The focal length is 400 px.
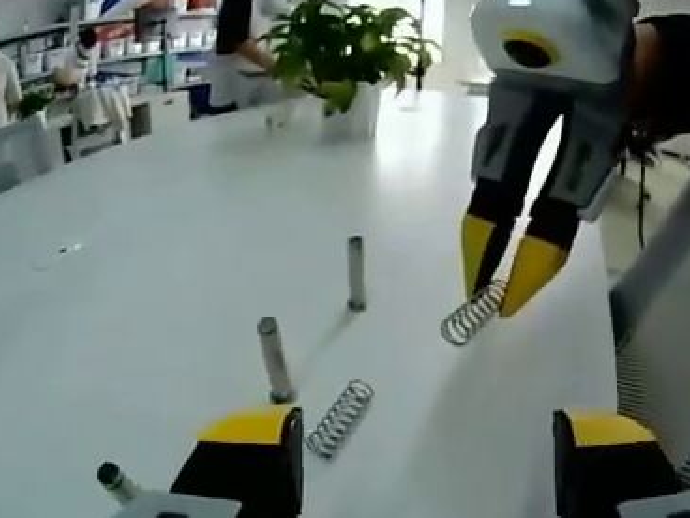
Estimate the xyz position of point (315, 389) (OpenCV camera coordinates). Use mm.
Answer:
(-20, 81, 239)

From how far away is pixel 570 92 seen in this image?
171mm

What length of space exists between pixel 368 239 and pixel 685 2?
15.550ft

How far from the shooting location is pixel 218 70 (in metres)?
1.361

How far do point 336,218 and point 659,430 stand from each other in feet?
1.289

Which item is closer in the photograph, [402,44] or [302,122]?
[402,44]

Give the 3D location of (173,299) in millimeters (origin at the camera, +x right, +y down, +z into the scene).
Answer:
(-153, 36, 327)

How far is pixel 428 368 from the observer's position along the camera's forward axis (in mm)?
250

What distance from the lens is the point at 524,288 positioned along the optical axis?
0.187 metres

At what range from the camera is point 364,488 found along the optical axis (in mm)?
175

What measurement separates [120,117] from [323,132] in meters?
1.937

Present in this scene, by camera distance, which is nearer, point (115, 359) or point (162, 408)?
point (162, 408)

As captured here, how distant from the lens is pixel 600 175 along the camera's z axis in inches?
6.38

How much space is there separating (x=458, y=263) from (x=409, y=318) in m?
0.100

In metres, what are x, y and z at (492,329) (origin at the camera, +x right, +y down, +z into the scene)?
(0.109, 0.054, 0.278)

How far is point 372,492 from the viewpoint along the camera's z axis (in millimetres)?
173

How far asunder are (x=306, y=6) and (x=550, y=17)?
0.769m

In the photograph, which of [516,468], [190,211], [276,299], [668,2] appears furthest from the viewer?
[668,2]

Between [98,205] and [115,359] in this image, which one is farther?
[98,205]

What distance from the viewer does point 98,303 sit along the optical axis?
32.1 centimetres

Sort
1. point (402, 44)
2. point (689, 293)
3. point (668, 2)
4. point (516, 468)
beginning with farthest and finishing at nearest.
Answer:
point (668, 2) → point (402, 44) → point (689, 293) → point (516, 468)

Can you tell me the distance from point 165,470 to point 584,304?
0.334 metres

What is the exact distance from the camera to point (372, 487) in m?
0.176
